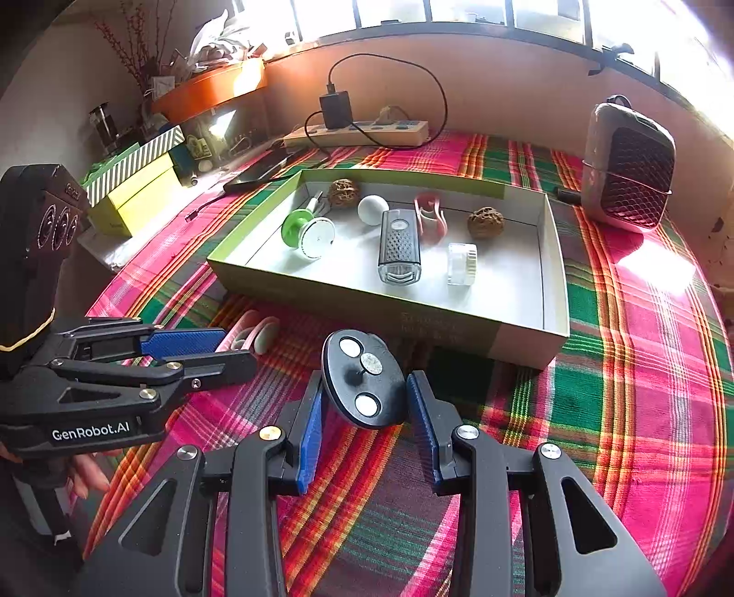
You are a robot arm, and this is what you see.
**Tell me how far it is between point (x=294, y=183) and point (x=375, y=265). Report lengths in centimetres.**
13.7 centimetres

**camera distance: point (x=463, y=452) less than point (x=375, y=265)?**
yes

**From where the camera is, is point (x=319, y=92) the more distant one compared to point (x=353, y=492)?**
yes

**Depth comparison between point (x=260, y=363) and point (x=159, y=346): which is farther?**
point (x=260, y=363)

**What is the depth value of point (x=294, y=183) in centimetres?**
26.3 centimetres

